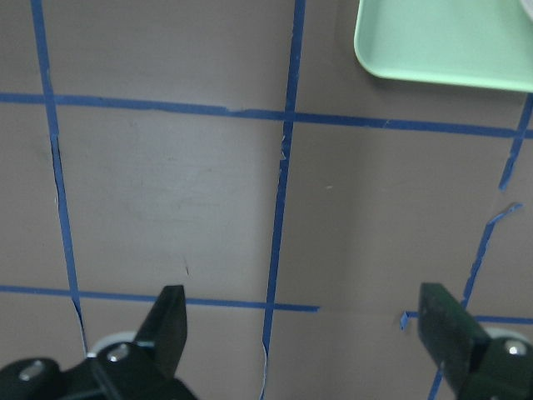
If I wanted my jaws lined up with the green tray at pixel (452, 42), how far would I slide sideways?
Right by 15.3 cm.
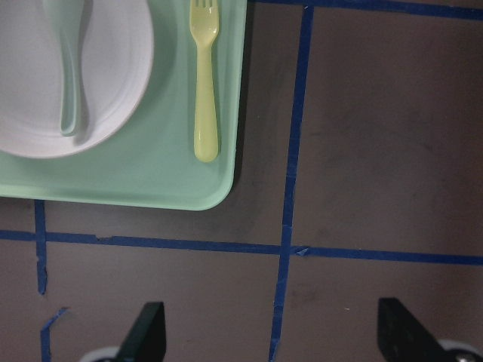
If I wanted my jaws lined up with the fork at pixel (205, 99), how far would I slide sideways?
Left by 4.7 cm.
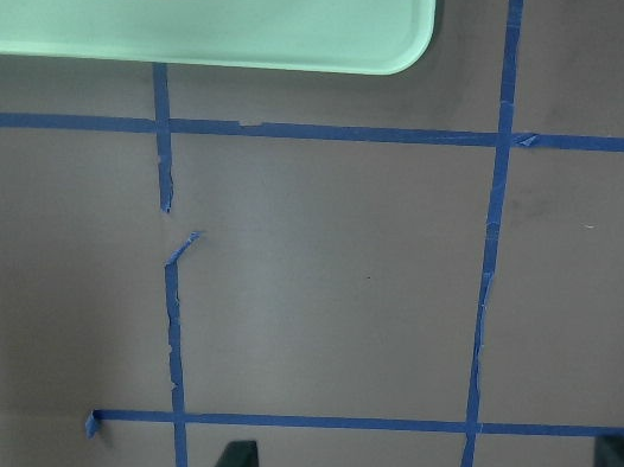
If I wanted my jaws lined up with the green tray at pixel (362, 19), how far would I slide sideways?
Left by 2.7 cm.
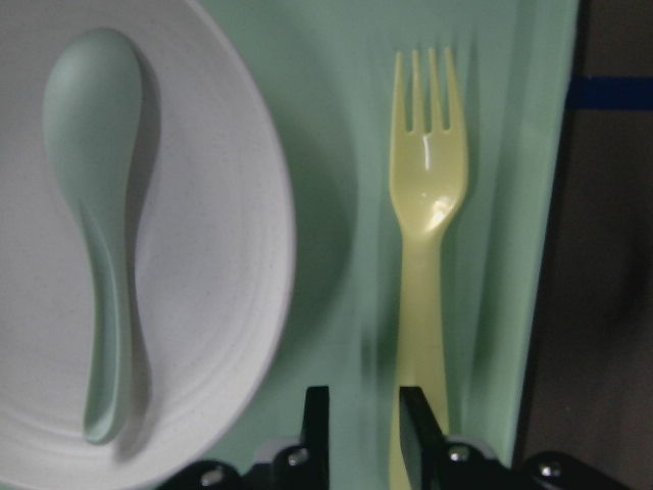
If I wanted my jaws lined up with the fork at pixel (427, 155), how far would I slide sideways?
Right by 2.0 cm.
